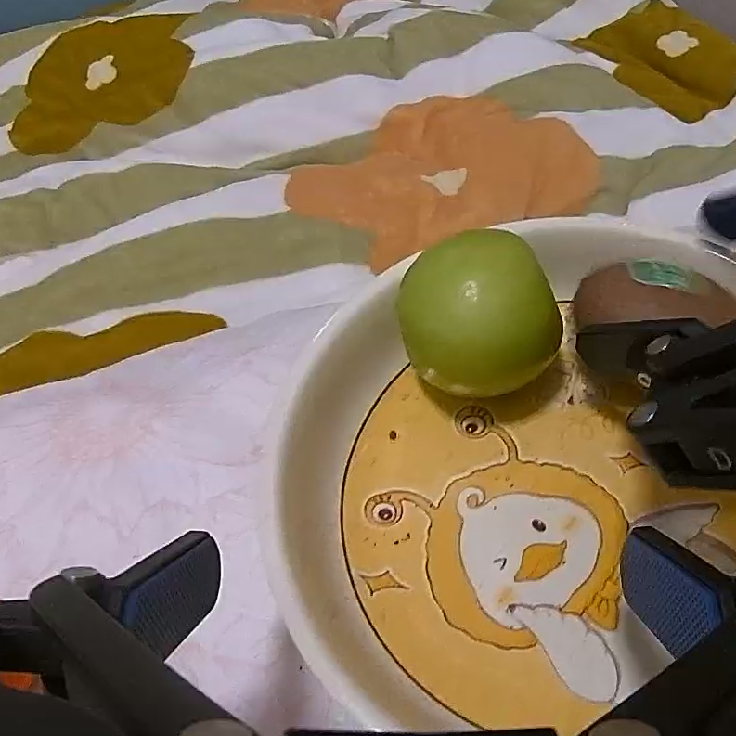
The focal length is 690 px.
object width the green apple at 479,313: 1.9 in
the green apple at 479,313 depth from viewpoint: 7.9 in
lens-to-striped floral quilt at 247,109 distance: 25.7 in
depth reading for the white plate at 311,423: 8.2 in
